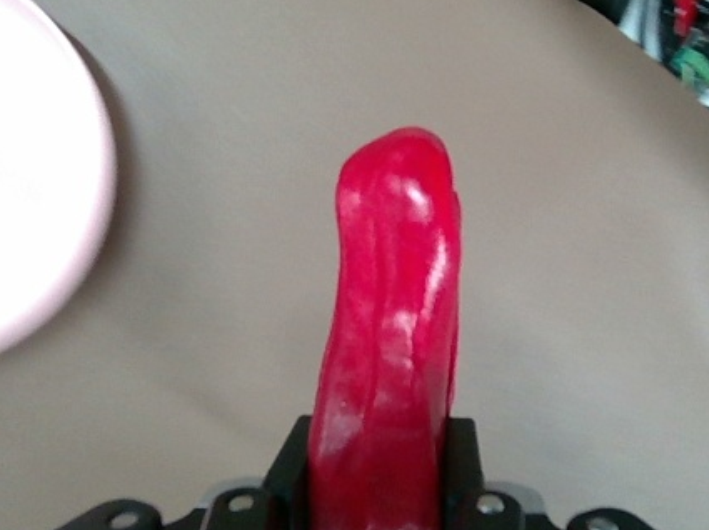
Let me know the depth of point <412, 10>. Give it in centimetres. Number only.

35.5

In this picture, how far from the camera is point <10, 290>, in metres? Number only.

0.329

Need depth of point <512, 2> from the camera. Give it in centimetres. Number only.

35.9

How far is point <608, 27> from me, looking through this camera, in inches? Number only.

14.3

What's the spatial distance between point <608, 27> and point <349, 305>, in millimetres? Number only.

312

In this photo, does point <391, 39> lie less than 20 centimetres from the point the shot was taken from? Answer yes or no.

No

